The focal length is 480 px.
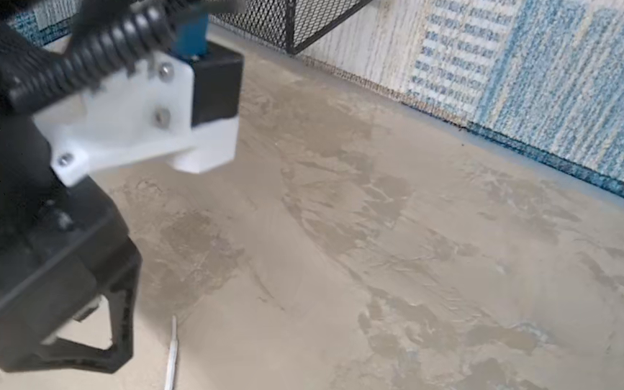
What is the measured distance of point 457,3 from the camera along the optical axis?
1.637ft

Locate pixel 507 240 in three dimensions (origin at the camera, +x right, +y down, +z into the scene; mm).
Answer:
(131, 33, 412)

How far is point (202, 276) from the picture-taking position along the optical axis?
0.351 metres

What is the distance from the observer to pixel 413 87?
1.813ft

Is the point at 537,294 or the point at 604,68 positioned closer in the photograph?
the point at 537,294

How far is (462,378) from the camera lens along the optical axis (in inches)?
12.79

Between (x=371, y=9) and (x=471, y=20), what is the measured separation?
0.315 ft

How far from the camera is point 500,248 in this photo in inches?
15.99

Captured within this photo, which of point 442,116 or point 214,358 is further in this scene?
point 442,116

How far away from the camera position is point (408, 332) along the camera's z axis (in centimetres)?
34.3

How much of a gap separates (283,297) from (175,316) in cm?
7.6

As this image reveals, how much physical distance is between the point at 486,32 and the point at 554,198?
5.71 inches

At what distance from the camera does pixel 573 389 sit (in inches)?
13.05

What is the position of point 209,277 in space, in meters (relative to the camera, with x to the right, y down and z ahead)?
(-0.076, 0.057, 0.352)

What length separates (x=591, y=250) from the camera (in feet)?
1.358

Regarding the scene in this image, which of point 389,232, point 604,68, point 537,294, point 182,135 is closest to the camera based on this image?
point 182,135

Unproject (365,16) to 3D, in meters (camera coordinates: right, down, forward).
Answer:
(0.044, -0.167, 0.550)

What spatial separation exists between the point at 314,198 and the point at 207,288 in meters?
0.123

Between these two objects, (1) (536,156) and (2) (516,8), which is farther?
(1) (536,156)

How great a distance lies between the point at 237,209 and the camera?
15.91 inches

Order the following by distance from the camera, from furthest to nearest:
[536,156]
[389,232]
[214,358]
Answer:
[536,156]
[389,232]
[214,358]

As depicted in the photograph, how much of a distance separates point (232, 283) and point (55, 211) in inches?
8.26

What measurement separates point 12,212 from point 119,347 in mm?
92
